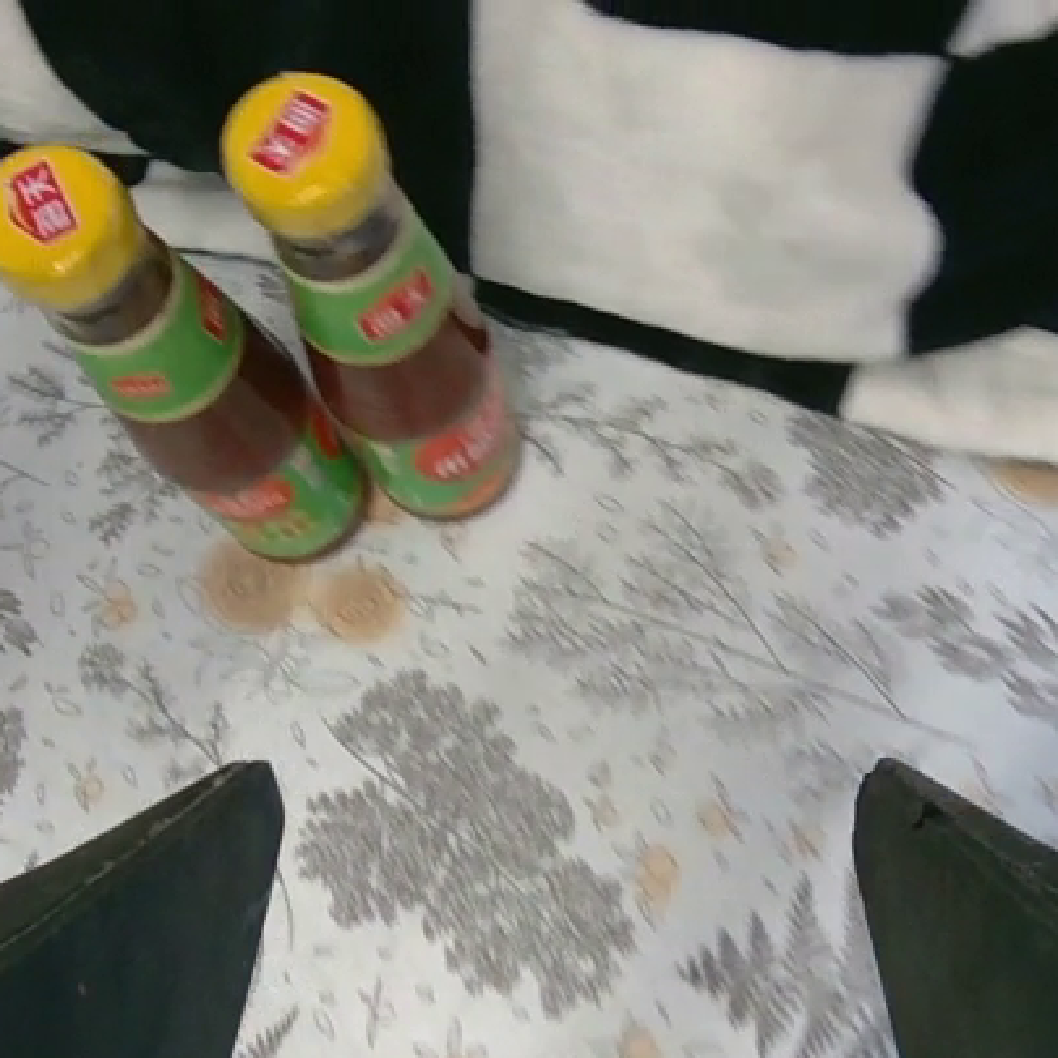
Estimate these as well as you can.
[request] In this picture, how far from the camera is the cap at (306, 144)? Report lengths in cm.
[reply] 23.1 cm
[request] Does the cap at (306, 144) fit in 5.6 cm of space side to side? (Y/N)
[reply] Y
